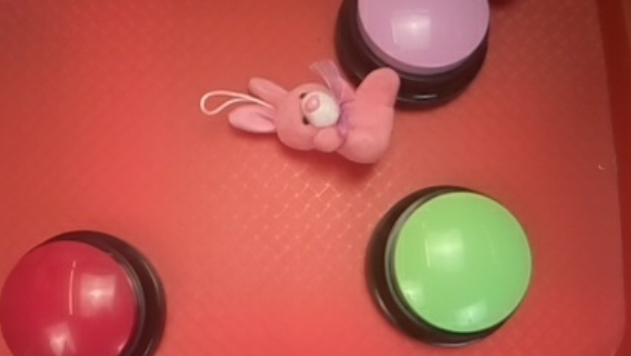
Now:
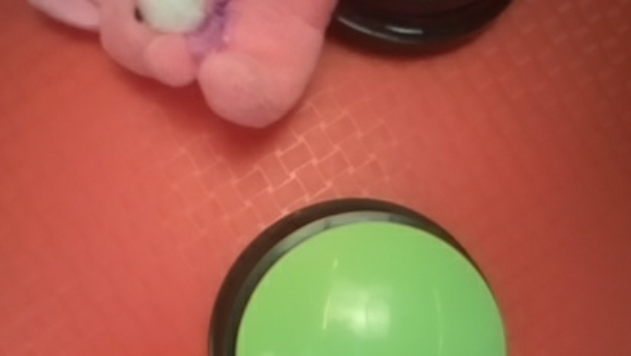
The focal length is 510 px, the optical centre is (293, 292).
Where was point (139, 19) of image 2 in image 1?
[306, 123]
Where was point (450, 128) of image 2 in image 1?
[466, 139]
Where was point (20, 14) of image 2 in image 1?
[221, 131]
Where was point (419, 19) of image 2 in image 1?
[435, 88]
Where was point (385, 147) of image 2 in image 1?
[434, 157]
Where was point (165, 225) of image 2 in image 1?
[327, 227]
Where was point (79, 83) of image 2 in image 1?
[263, 162]
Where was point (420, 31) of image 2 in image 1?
[436, 95]
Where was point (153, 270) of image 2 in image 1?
[326, 253]
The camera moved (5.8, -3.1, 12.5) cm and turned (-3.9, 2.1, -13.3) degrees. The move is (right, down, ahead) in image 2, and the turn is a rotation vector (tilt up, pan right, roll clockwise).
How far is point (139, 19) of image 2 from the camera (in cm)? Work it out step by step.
Match in image 1: (306, 123)
Lens distortion: too large to triangulate
Estimated depth ≈ 12.8 cm
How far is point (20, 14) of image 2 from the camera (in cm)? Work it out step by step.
Match in image 1: (221, 131)
Lens distortion: too large to triangulate
Estimated depth ≈ 15.1 cm
